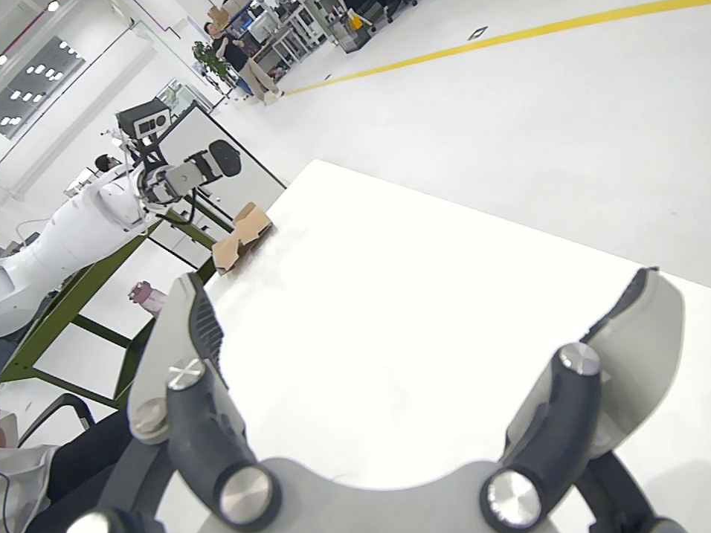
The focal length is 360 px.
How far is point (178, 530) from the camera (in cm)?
39.8
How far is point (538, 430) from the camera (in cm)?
6.4
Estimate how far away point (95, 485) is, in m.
0.677
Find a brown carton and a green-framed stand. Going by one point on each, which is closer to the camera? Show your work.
Brown carton: pixel (252, 224), depth ≈ 72.7 cm
Green-framed stand: pixel (64, 311), depth ≈ 87.2 cm
Depths: 72.7 < 87.2
Closer: brown carton
